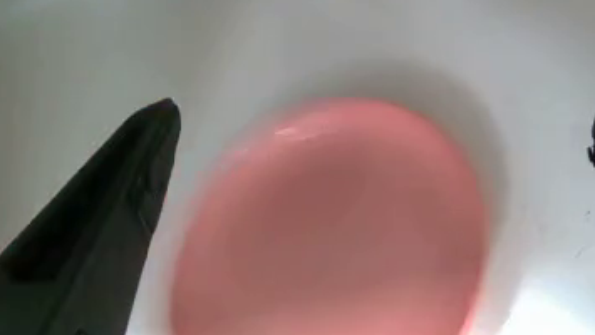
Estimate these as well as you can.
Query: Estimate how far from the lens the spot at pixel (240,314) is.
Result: 30.6cm from the camera.
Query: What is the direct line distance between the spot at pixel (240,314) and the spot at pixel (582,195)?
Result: About 18.5cm.
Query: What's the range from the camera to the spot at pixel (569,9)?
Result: I'd say 27.2cm.
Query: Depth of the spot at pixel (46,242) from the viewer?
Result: It's about 8.8cm away.
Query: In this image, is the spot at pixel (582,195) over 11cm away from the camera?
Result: yes
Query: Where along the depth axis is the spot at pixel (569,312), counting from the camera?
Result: I'd estimate 22.1cm.
